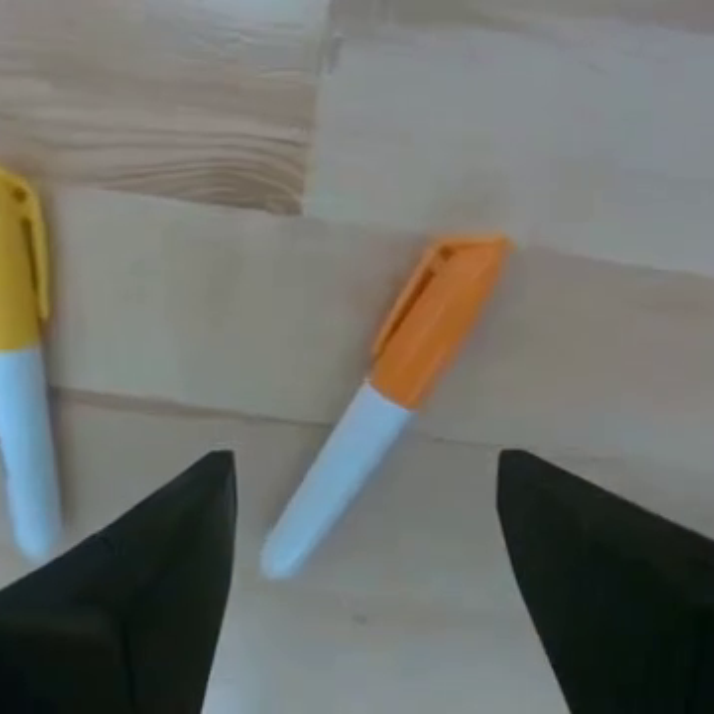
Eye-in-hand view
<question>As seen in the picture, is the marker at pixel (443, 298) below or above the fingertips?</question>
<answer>Above.</answer>
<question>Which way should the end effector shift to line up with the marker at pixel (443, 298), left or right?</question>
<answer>Right.</answer>
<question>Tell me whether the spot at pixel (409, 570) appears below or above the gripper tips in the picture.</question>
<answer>Below.</answer>
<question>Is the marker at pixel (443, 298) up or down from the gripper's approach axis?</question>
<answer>Up.</answer>
